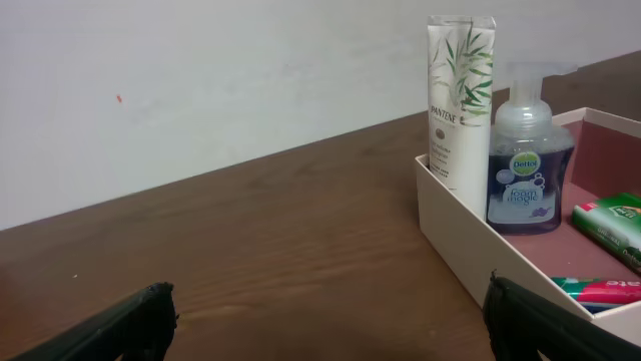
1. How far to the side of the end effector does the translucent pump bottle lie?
17.6 centimeters right.
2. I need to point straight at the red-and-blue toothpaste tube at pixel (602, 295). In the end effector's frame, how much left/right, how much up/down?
20.9 centimeters right and 11.0 centimeters down.
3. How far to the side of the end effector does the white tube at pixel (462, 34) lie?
9.6 centimeters right.
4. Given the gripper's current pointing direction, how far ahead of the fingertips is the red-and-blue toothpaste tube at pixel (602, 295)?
10.9 centimeters.
